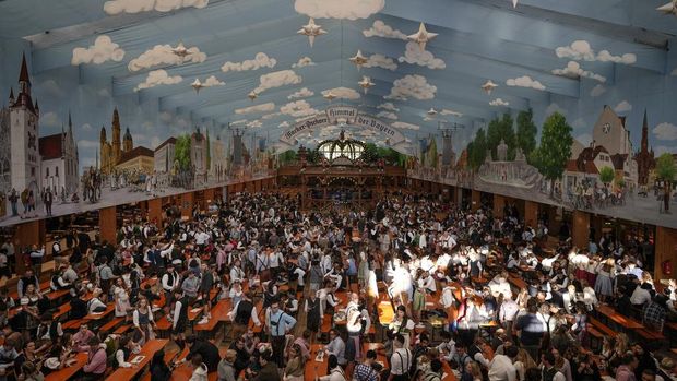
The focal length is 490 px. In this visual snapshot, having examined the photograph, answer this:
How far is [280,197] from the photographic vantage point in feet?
114

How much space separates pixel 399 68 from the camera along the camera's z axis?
1814 centimetres

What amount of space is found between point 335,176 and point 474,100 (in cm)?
1598

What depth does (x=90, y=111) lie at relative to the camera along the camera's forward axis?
1279cm

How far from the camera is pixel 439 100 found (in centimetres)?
2128

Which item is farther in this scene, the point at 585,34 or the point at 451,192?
the point at 451,192

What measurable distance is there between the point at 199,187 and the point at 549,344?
702 inches

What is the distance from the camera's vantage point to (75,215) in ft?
70.3

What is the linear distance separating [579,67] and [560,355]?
917 centimetres

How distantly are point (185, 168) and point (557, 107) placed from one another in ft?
47.1

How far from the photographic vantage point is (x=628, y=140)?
39.2 feet

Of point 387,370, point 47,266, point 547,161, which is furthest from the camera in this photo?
point 547,161

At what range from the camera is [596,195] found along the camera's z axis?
44.5ft

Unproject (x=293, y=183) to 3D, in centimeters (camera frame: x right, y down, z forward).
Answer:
(-455, -66, 4881)

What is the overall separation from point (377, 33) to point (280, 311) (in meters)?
9.40

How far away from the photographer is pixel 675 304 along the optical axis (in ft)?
30.5

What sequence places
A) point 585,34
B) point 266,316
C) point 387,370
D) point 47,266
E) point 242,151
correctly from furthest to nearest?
1. point 242,151
2. point 47,266
3. point 585,34
4. point 266,316
5. point 387,370

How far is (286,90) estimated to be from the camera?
2097 centimetres

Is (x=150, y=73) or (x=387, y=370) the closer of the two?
(x=387, y=370)

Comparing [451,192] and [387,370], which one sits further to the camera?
[451,192]

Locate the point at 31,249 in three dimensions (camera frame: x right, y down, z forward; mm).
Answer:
(-7654, 1468, 12109)

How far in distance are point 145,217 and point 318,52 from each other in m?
10.7

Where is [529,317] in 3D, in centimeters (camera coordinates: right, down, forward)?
(288, 192, 736)
